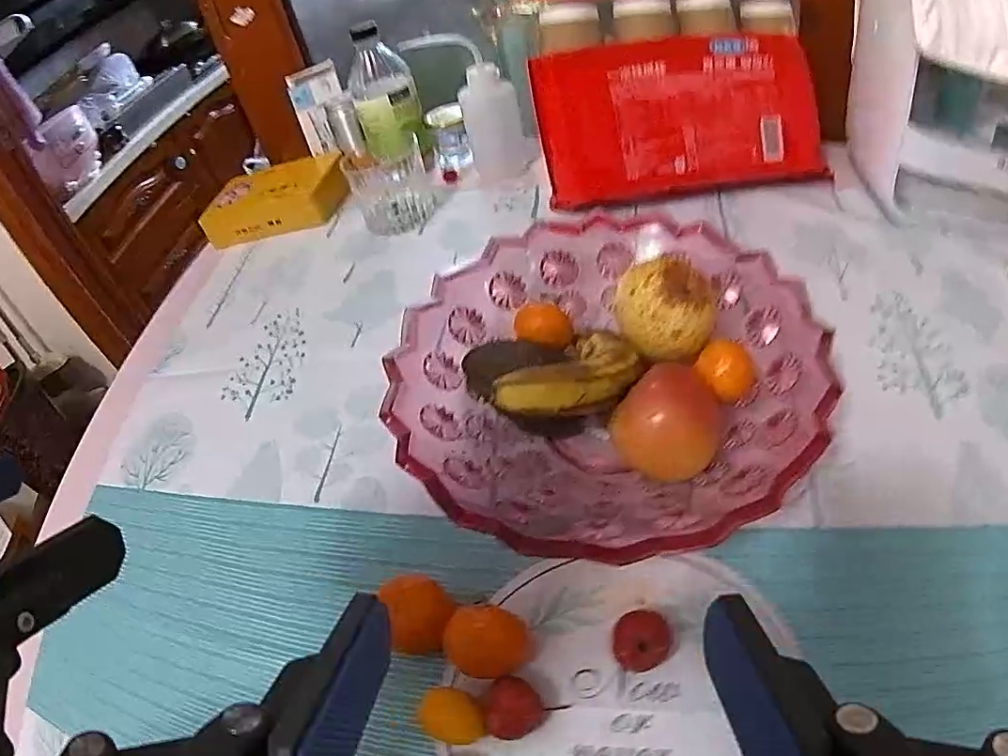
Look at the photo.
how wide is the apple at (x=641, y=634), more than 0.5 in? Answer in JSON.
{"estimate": true}
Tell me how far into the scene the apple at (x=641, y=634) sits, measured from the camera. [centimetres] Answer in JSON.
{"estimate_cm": 27.9}
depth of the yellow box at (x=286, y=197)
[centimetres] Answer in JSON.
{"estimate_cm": 56.4}
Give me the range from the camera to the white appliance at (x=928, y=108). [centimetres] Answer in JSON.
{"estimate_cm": 35.5}
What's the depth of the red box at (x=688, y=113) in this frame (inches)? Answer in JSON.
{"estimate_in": 17.7}
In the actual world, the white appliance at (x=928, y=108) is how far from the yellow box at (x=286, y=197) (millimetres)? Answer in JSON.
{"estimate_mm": 669}
